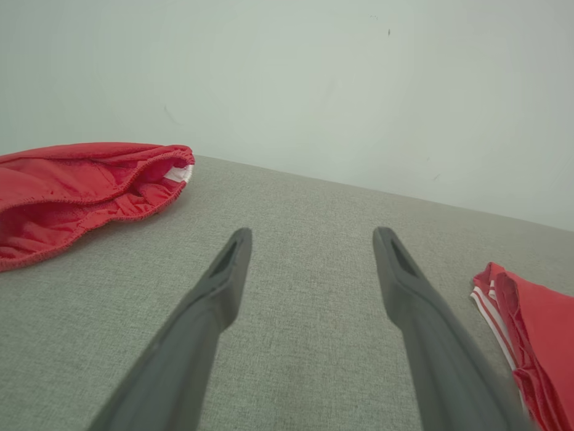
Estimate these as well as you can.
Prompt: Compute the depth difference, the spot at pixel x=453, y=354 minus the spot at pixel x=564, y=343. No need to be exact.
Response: -16 cm

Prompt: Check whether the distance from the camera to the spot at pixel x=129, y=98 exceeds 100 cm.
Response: No

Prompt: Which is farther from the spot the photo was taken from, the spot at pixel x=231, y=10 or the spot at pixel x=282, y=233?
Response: The spot at pixel x=231, y=10

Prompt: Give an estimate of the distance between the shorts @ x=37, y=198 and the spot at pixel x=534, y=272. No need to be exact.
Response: 52 cm

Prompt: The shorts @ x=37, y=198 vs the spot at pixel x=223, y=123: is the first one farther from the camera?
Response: No

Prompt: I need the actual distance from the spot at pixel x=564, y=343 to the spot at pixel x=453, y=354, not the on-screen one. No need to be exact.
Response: 27 cm

